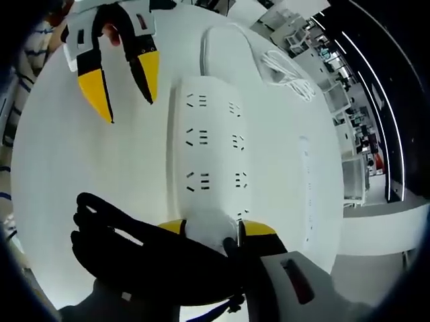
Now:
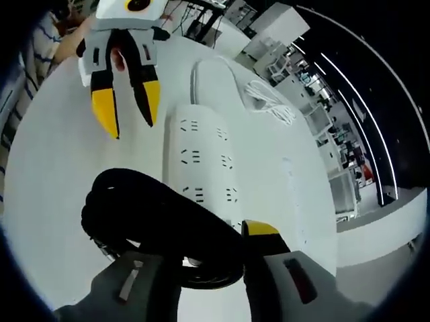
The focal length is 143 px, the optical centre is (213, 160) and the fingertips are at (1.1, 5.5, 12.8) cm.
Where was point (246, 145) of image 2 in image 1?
[261, 122]
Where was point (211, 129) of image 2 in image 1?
[223, 104]
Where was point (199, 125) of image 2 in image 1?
[208, 100]
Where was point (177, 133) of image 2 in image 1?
[182, 110]
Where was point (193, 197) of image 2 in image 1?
[198, 184]
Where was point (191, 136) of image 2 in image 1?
[198, 113]
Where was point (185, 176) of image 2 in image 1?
[189, 160]
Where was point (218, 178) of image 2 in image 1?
[227, 161]
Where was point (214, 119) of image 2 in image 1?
[226, 92]
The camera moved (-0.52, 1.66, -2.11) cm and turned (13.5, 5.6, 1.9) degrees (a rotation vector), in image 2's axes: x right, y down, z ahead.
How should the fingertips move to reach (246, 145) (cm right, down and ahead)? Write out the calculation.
Same point in image 1: (261, 122)
Lens distortion: too large to triangulate
Estimated depth ≈ 27.9 cm
Right of the camera = (x - centre x) * depth / focal length = (246 - 213) * 27.9 / 143 = 6.4 cm
Down from the camera = (y - centre y) * depth / focal length = (145 - 160) * 27.9 / 143 = -2.9 cm
From the fingertips = (right, down, depth) - fingertips = (6.4, -2.9, 27.9) - (1.1, 5.5, 12.8) = (5.3, -8.4, 15.1) cm
Would the fingertips close on that exact spot? no
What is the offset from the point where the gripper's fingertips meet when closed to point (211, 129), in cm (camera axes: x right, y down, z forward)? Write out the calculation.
Same point in image 1: (223, 104)
Lens distortion: too large to triangulate
Estimated depth ≈ 20.9 cm
Right of the camera = (x - centre x) * depth / focal length = (211 - 213) * 20.9 / 143 = -0.3 cm
Down from the camera = (y - centre y) * depth / focal length = (129 - 160) * 20.9 / 143 = -4.5 cm
From the fingertips = (right, down, depth) - fingertips = (-0.3, -4.5, 20.9) - (1.1, 5.5, 12.8) = (-1.4, -10.0, 8.1) cm
Would the fingertips close on that exact spot? no
